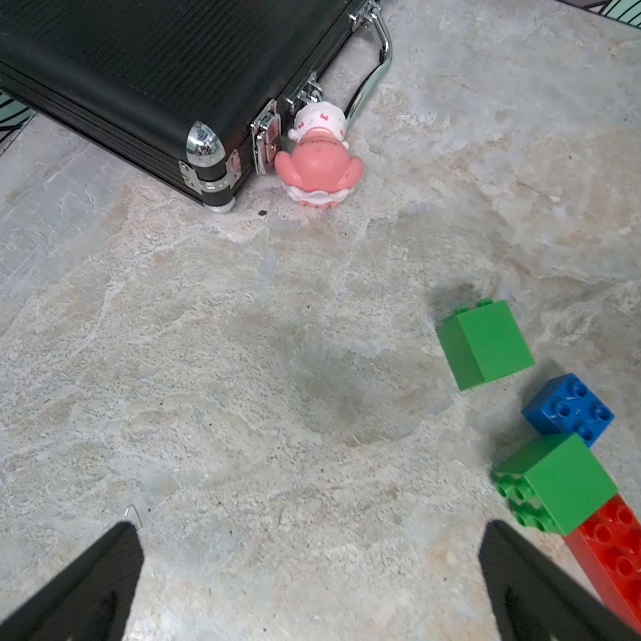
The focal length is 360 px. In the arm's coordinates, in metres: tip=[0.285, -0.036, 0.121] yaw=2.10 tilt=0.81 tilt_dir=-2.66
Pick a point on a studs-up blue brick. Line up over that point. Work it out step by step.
Studs-up blue brick: pixel (564, 410)
Spot straight below the gripper: (300, 495)
Offset right in the image ≈ 0.149 m
Offset up in the image ≈ 0.041 m
Image right, in the arm's axes = (cos(yaw), sin(yaw)) = (cos(2.10), sin(2.10)) = (-0.505, 0.863)
Image up, in the arm's axes = (-sin(yaw), cos(yaw)) = (-0.863, -0.505)
Move = offset right × image right + offset up × image up = 0.149 × (-0.505, 0.863) + 0.041 × (-0.863, -0.505) = (-0.111, 0.108) m
Goal = tip + move = (0.285, -0.036) + (-0.111, 0.108) = (0.174, 0.072) m
Distance to move = √((-0.111)² + 0.108²) = 0.155 m
Lined up before moving (within 0.02 m)? 0.155 ≥ 0.02, so no
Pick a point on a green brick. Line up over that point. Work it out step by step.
Green brick: pixel (553, 482)
Spot straight below the gripper: (300, 495)
Offset right in the image ≈ 0.128 m
Offset up in the image ≈ 0.006 m
Image right, in the arm's axes = (cos(yaw), sin(yaw)) = (cos(2.10), sin(2.10)) = (-0.505, 0.863)
Image up, in the arm's axes = (-sin(yaw), cos(yaw)) = (-0.863, -0.505)
Move = offset right × image right + offset up × image up = 0.128 × (-0.505, 0.863) + 0.006 × (-0.863, -0.505) = (-0.070, 0.107) m
Goal = tip + move = (0.285, -0.036) + (-0.070, 0.107) = (0.215, 0.071) m
Distance to move = √((-0.070)² + 0.107²) = 0.128 m
Lined up before moving (within 0.02 m)? 0.128 ≥ 0.02, so no
